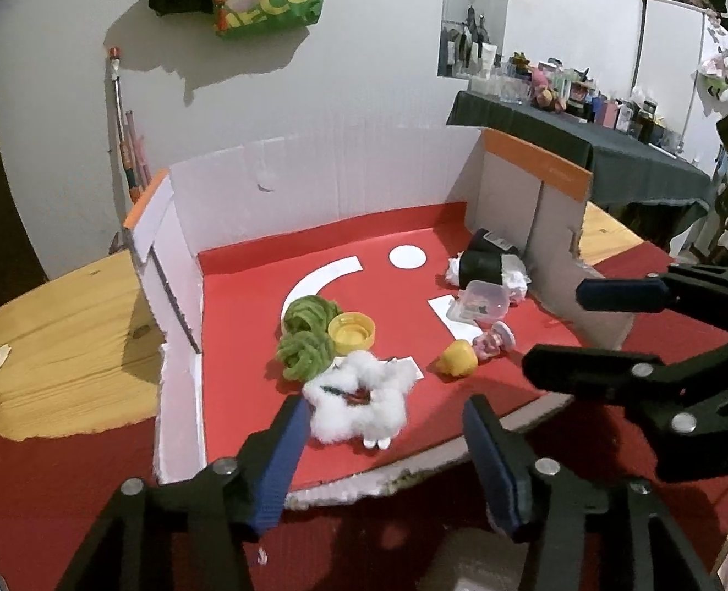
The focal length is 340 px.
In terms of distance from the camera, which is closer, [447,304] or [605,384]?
[605,384]

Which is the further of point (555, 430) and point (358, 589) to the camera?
point (555, 430)

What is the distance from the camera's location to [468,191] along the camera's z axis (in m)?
0.311

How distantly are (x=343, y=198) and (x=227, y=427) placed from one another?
20.4cm

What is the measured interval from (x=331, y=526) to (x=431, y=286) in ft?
0.632

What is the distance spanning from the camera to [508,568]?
100 mm

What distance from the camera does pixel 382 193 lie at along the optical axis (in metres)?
0.293

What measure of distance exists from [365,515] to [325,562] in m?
0.032

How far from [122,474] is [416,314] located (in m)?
0.233

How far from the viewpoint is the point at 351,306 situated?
0.253 meters

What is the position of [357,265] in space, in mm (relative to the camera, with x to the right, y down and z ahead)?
(-6, -25, 290)

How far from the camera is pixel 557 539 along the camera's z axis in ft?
0.150

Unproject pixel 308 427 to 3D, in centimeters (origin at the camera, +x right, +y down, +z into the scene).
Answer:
(-2.1, 4.9, 11.7)

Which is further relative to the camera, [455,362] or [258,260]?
[258,260]

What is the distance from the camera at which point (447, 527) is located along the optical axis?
0.133 m

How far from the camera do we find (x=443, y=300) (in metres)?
0.256

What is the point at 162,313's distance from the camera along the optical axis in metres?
0.172
